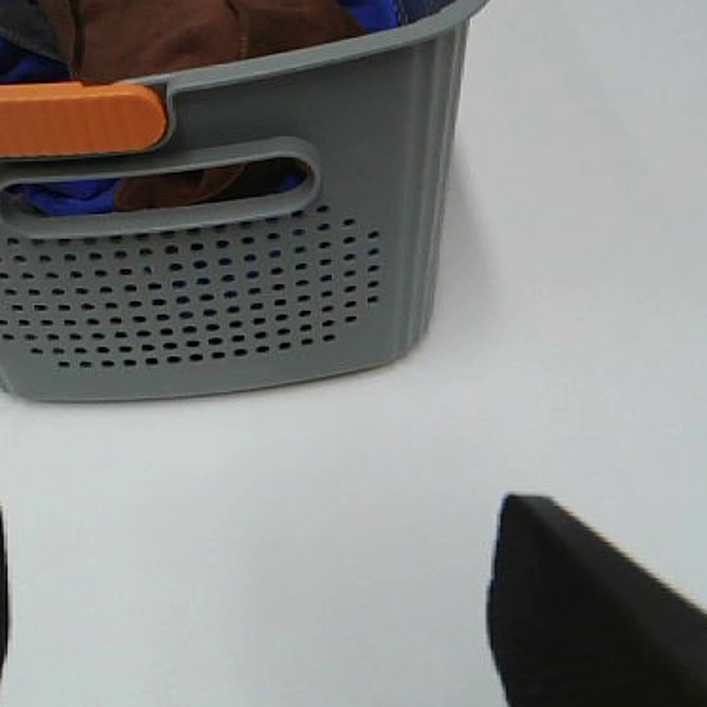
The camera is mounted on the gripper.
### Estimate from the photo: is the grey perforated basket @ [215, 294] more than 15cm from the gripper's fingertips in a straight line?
Yes.

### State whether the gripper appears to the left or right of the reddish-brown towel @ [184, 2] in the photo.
Right.

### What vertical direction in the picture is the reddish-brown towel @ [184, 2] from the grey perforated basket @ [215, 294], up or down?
Up.

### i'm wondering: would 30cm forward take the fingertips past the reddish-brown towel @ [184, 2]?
No.

